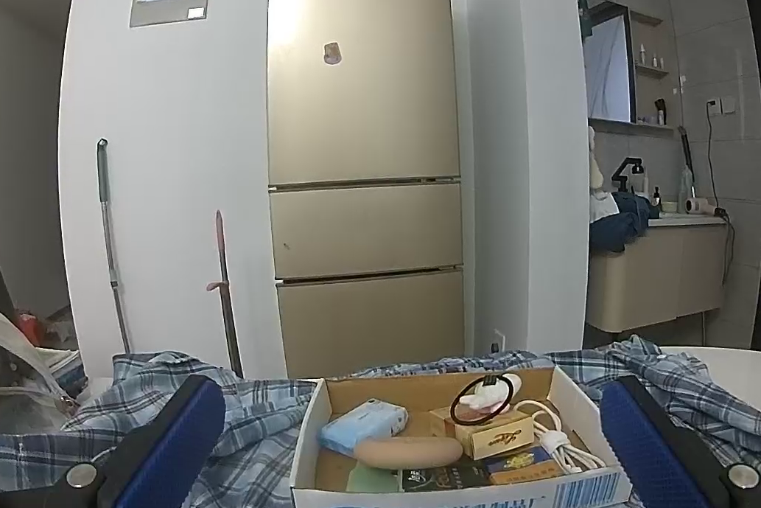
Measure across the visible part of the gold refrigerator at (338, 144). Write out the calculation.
Real span ~ 51.4 cm
Edges: (268, 147), (458, 140)
Span in pixels = sqrt((458 - 268)**2 + (147 - 140)**2) = 190 px
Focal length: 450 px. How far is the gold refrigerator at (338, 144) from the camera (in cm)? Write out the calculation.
Depth = focal length * real span / span in pixels = 450 * 51.4 / 190 = 121.7 cm
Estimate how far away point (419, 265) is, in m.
1.25
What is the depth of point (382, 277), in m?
1.23
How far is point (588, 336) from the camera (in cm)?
186.5
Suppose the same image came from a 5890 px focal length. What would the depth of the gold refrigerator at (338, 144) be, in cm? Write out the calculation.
Depth = focal length * real span / span in pixels = 5890 * 51.4 / 190 = 1593.4 cm
